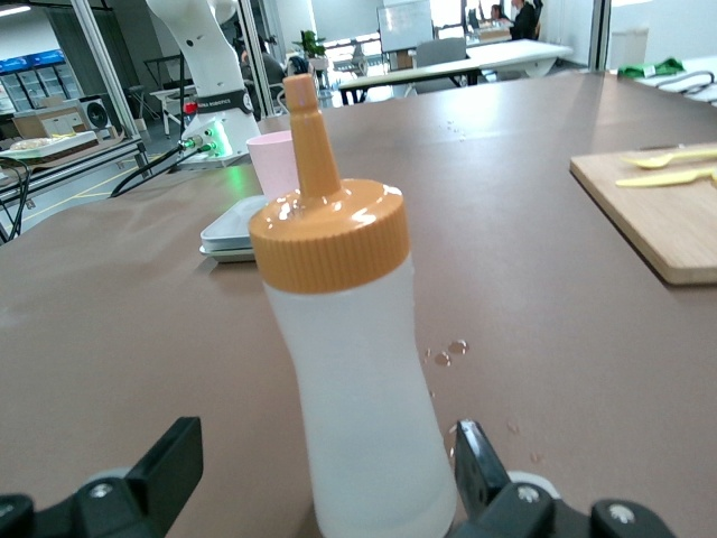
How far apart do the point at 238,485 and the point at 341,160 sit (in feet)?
2.331

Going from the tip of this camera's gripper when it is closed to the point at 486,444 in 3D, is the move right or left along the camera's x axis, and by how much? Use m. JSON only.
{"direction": "right", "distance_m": 0.049}

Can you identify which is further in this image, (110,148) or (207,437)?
(110,148)

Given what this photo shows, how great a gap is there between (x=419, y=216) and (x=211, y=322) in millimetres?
283

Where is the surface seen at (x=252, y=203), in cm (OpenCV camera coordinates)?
(-14.2, -8.8, 56.6)

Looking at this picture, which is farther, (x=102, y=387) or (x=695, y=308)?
(x=102, y=387)

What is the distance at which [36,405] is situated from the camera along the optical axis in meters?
0.330

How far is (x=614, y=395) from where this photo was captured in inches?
10.11

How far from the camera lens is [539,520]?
9.5cm

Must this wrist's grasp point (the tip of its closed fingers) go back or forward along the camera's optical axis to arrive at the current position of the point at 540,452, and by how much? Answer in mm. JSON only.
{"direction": "forward", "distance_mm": 67}

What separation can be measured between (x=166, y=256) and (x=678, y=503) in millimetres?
552

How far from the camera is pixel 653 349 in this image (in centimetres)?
28.5

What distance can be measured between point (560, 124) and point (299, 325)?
0.884 metres

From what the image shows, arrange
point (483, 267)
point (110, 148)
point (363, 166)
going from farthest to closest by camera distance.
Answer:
1. point (110, 148)
2. point (363, 166)
3. point (483, 267)

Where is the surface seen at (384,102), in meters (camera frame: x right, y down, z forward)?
(0.082, -0.587, 1.509)

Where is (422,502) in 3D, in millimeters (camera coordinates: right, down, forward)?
(25, 96, 178)

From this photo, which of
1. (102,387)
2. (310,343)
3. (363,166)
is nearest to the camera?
(310,343)

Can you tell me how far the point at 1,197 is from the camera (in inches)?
52.18

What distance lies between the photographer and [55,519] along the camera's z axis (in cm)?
10.1

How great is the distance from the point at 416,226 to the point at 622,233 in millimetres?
216

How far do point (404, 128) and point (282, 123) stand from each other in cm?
55.1

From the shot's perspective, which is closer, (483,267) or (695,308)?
(695,308)

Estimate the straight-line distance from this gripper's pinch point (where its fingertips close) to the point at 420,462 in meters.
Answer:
0.038

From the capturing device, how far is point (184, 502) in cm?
13.5

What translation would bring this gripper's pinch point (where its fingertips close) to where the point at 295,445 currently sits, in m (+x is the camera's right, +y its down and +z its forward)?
(-0.029, 0.045, 0.097)

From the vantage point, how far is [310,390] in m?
0.158

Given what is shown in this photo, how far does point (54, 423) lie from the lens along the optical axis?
12.17 inches
